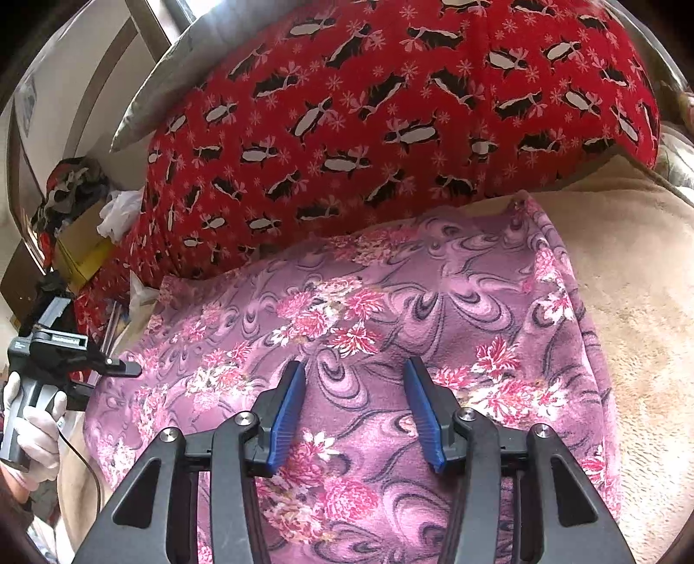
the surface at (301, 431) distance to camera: 0.100 m
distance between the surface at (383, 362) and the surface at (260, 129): 0.282 m
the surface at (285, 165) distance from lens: 0.278 m
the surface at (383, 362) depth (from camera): 0.115 m
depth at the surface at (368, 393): 0.107 m
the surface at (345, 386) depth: 0.112 m
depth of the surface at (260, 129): 0.249 m
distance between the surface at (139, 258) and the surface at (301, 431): 0.589 m
